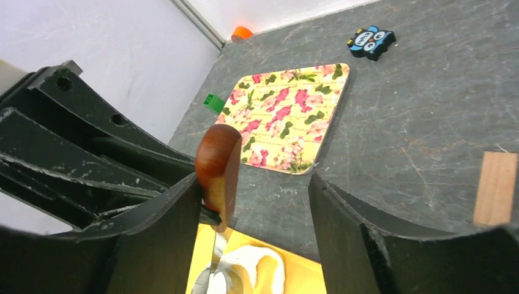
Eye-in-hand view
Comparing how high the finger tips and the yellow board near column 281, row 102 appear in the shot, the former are lower.
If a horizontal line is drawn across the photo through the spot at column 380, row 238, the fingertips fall above it.
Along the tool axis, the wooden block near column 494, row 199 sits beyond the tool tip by 35 mm.
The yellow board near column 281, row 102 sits 387 mm from the gripper's fingertips.
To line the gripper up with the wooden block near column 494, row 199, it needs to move 220 mm to the right.
